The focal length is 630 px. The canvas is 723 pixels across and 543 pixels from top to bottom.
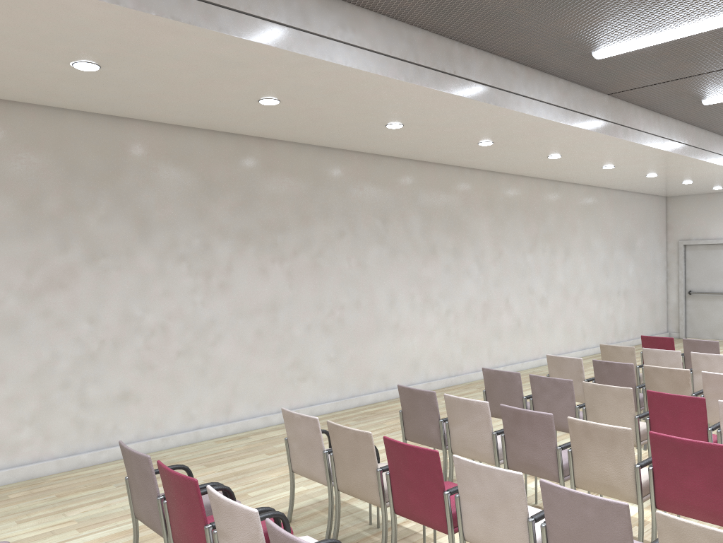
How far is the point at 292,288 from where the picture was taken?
7.92 meters

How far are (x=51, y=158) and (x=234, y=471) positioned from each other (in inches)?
137

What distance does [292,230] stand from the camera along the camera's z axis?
26.0 ft

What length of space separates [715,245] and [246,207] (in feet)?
40.2

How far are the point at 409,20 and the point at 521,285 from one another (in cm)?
698

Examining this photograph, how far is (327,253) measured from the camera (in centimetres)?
831

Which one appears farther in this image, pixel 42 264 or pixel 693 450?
pixel 42 264

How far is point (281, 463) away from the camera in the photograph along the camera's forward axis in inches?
244

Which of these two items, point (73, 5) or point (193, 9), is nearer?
point (73, 5)

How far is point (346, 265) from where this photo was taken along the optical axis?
8528 millimetres

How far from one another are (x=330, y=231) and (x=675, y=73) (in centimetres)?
445

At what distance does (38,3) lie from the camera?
3636mm

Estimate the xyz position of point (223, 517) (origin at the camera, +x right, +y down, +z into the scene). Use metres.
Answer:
(-0.65, 1.16, 2.95)

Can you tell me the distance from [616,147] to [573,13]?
12.7 ft

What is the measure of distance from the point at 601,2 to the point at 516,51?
1194 mm

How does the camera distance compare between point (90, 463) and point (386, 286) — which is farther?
point (386, 286)

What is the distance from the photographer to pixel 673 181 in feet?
40.9

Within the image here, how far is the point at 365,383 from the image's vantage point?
876 cm

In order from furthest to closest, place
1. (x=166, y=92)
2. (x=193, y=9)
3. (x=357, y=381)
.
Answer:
(x=357, y=381) > (x=166, y=92) > (x=193, y=9)

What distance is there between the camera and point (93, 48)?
14.4 ft

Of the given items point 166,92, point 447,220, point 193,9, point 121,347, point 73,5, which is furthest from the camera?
point 447,220

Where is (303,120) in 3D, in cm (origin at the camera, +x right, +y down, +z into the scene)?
(-62, -162, 670)

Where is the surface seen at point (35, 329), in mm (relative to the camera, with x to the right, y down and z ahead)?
(-3080, 545, 5919)
